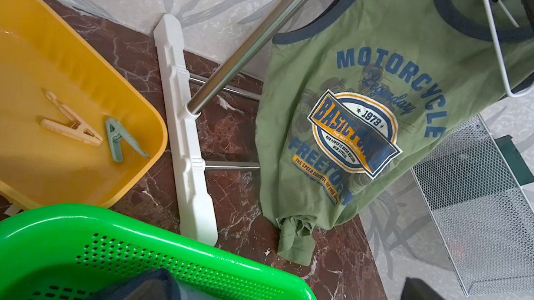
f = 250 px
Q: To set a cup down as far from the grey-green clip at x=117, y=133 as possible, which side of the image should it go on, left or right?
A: right
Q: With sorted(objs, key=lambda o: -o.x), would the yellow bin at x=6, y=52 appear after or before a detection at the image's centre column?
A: after
